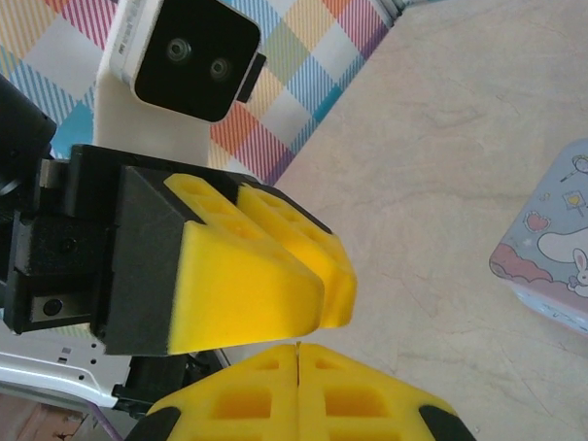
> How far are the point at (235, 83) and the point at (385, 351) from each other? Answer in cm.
33.3 cm
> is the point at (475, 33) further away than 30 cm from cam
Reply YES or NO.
YES
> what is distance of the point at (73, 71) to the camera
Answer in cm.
58.5 cm
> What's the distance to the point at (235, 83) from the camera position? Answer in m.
0.150 m
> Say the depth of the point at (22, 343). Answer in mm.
382 mm
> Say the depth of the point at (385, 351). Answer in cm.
39.6 cm
